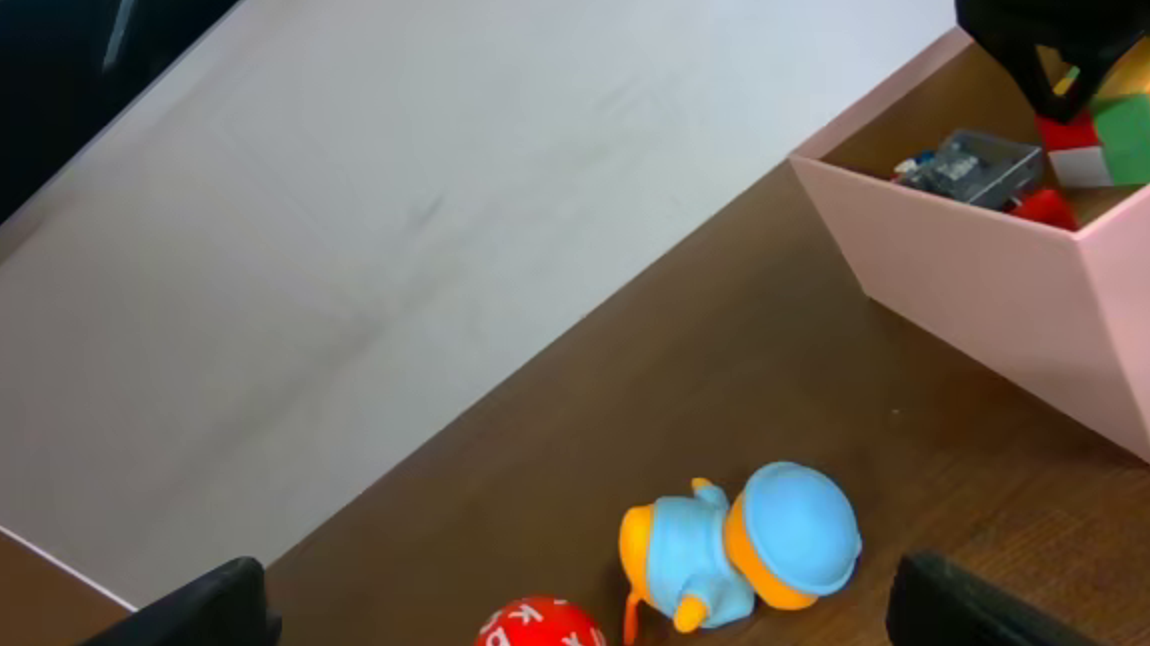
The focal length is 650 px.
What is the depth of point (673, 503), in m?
0.300
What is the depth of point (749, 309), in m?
0.463
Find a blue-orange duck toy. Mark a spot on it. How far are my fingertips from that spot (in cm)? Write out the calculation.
Where the fingertips would meet: pixel (581, 589), depth ≈ 9.5 cm
Blue-orange duck toy: pixel (713, 555), depth ≈ 27.6 cm
Forward = object depth - fingertip depth = 27.6 - 9.5 = 18.1 cm
Right of the fingertips ≈ 5.4 cm
Down from the fingertips ≈ 4.9 cm
Distance = √(forward² + right² + down²) = √(18.1² + 5.4² + 4.9²) = 19.5 cm
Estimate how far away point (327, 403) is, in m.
0.632
